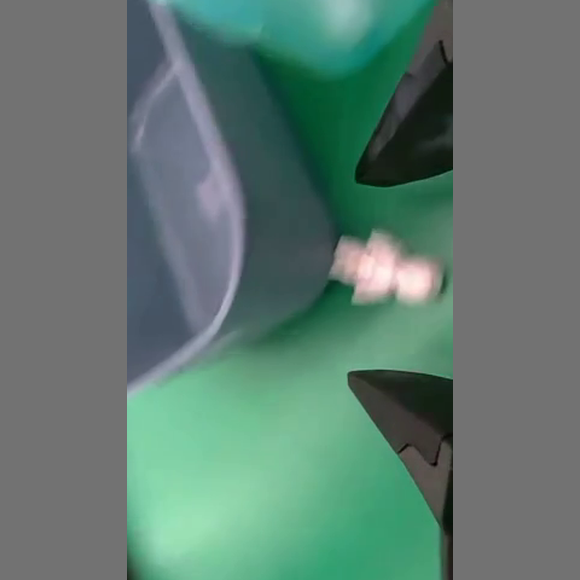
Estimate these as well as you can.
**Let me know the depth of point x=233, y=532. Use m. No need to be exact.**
0.18 m

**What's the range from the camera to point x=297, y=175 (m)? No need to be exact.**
0.13 m

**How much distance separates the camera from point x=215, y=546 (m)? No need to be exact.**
0.19 m

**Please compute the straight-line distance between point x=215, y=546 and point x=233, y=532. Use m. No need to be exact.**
0.02 m

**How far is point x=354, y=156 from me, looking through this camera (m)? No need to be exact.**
0.14 m

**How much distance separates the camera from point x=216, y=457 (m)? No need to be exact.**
0.19 m

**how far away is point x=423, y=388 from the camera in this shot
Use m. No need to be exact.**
0.09 m

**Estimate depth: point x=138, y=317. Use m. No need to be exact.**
0.17 m

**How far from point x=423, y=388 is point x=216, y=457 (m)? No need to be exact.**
0.13 m

